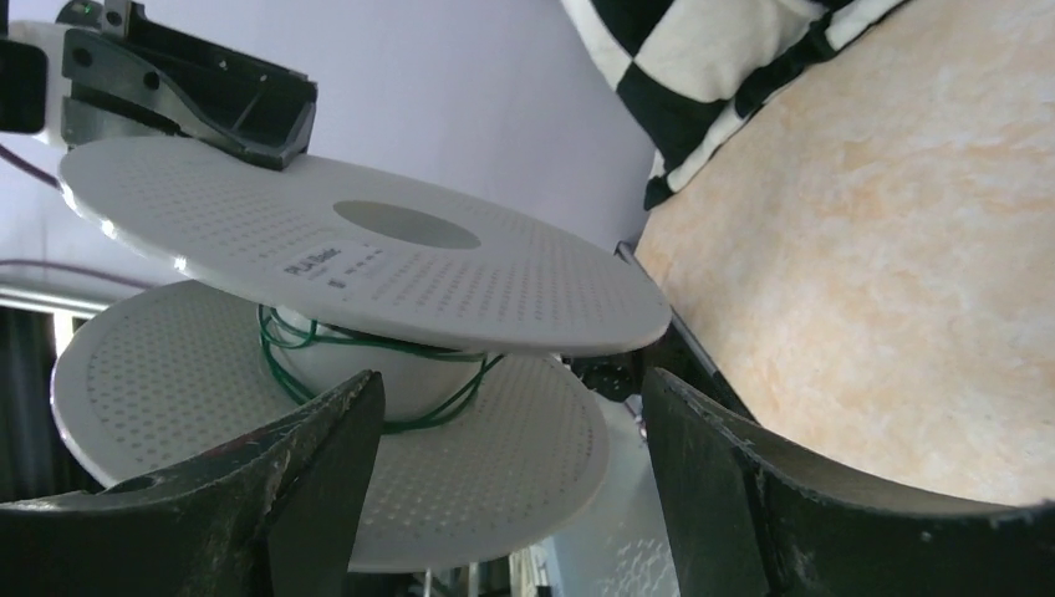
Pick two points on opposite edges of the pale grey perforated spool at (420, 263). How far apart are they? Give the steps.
True span ≈ 16.5 cm
Edge pixels: (60, 173), (665, 325)
Span in pixels = √((665 - 60)² + (325 - 173)²) = 624 px
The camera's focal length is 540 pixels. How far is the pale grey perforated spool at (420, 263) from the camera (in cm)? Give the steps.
Distance from the camera = focal length × true span / span in pixels = 540 × 16.5 / 624 = 14.3 cm
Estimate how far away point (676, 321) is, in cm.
67.1
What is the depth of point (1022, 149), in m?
0.328
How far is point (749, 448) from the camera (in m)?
0.088
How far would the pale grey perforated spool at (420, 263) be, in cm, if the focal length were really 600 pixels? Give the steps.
Distance from the camera = focal length × true span / span in pixels = 600 × 16.5 / 624 = 15.9 cm
